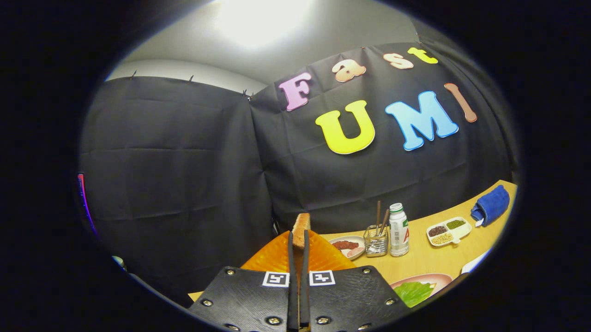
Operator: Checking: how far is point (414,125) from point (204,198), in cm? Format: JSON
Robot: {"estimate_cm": 119}
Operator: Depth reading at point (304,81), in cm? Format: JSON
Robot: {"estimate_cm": 95}
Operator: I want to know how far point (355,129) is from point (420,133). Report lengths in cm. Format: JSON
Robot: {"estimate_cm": 38}
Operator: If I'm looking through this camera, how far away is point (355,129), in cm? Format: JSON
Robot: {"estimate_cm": 77}
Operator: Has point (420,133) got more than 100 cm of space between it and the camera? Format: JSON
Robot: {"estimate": false}
